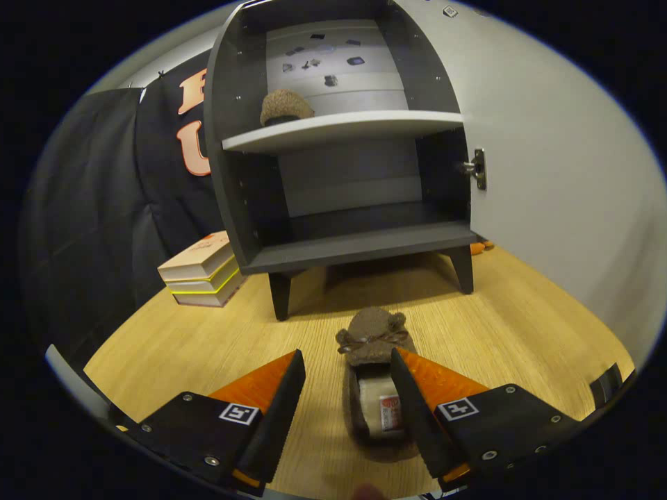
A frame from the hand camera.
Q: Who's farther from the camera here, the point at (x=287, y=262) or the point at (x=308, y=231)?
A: The point at (x=308, y=231) sits farther back.
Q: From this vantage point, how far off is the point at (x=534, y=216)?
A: 14.7 centimetres, roughly.
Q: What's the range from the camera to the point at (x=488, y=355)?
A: It's 18.9 centimetres away.
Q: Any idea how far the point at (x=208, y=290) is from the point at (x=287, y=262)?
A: ~22.7 centimetres
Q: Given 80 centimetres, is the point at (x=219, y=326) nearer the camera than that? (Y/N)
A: Y
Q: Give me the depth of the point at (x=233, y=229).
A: 27.3 centimetres or so.
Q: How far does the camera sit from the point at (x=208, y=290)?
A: Roughly 40.0 centimetres.
